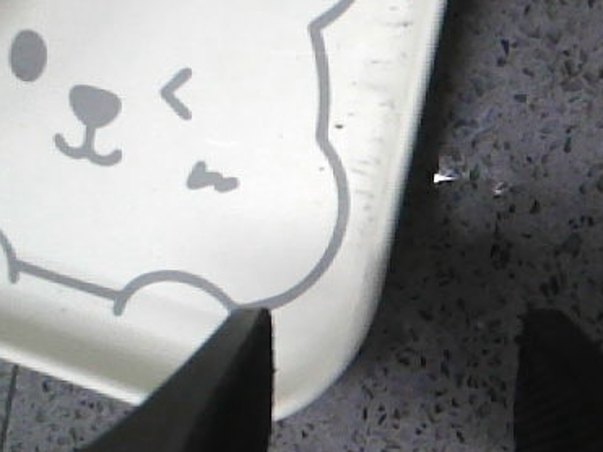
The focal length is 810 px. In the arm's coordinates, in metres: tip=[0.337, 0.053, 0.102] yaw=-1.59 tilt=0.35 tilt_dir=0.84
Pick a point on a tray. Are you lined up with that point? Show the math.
Tray: pixel (160, 34)
Going straight down, the gripper lands at: (451, 295)
Gap right in the picture: about -0.061 m
Gap up in the picture: about 0.050 m
Picture right, in the arm's axes = (cos(yaw), sin(yaw)) = (cos(-1.59), sin(-1.59)) = (-0.019, -1.000)
Picture up, in the arm's axes = (-sin(yaw), cos(yaw)) = (1.000, -0.019)
Move = gap right * picture right + gap up * picture up = -0.061 * (-0.019, -1.000) + 0.050 * (1.000, -0.019) = (0.051, 0.060) m
New position = tip + move = (0.337, 0.053) + (0.051, 0.060) = (0.388, 0.113) m
Length of the move = sqrt(0.051^2 + 0.060^2) = 0.079 m
Lined up (within 0.02 m)? 0.079 >= 0.02, so no
